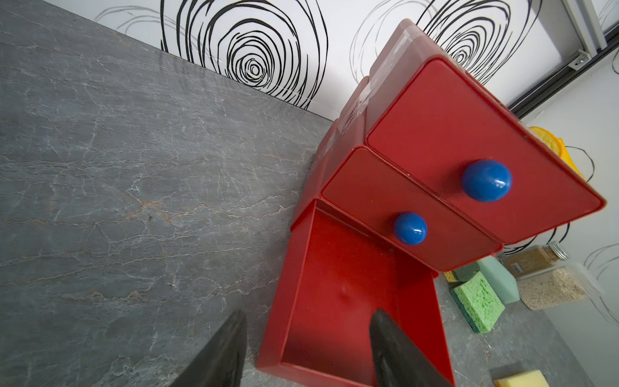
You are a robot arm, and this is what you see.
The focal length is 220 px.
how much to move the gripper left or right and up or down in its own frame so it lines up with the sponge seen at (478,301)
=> Move 30.1cm right and 24.1cm down.
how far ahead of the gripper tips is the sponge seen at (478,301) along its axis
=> Roughly 19.9cm.
